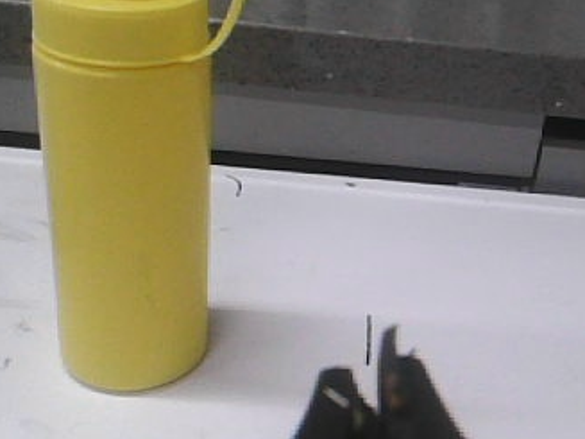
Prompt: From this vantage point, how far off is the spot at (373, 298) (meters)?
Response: I'd say 0.446 meters.

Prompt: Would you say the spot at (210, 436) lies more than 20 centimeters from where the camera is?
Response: Yes

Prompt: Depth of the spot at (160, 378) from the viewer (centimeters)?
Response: It's roughly 37.1 centimeters from the lens.

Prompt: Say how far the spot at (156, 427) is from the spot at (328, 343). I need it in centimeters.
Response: Roughly 9.2 centimeters in a straight line.

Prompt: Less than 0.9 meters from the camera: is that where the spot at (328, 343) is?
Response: Yes

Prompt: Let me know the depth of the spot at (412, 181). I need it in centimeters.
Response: 57.1 centimeters from the camera.

